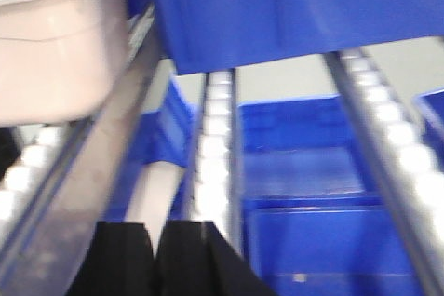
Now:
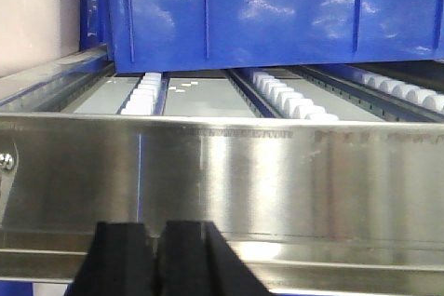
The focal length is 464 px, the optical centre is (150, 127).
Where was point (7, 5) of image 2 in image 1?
[46, 54]
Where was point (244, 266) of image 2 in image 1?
on the gripper
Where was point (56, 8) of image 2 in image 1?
[100, 41]
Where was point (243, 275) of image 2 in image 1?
on the gripper
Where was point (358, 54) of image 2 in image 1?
out of view
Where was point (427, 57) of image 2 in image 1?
out of view
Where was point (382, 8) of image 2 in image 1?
out of view
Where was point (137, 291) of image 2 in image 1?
on the gripper
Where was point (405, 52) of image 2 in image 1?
out of view
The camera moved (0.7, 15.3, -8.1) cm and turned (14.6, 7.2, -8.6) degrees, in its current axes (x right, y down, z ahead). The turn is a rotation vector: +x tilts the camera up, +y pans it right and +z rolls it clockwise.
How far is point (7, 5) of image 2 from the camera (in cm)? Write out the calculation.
Same point in image 1: (46, 54)
Lens distortion: small
Without the rotation = (46, 54) rotated by (-14.6, -7.2, 8.6) degrees = (-12, 153)
Disparity in y = 153 − 5 = 148 px
Pixels from centre = 153 − 127 = 26 px
Depth = (focal length × move down − pixels from centre × move ahead) ÷ disparity = (464 × 15.3 − 26 × (-8.1)) ÷ 148 = (7099.2 − (-210.6)) ÷ 148 = 7309.8 ÷ 148 = 49.4 cm
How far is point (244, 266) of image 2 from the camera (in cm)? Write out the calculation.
Same point in image 1: it moves with the camera, so can't triangulate
Depth ≈ 9.4 cm
